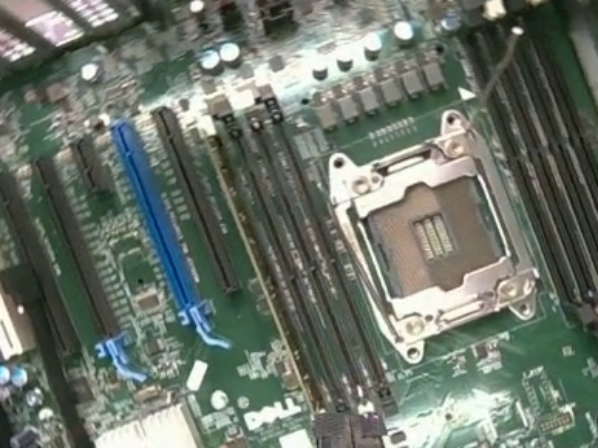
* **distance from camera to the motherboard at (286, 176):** 28.6 cm.
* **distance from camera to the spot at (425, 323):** 27.6 cm.
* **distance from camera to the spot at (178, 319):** 28.8 cm.
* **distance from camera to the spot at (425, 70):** 27.7 cm.
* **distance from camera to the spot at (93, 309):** 28.4 cm.
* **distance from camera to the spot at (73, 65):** 29.3 cm.
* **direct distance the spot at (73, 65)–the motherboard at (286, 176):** 11.4 cm.
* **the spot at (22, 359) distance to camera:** 28.9 cm.
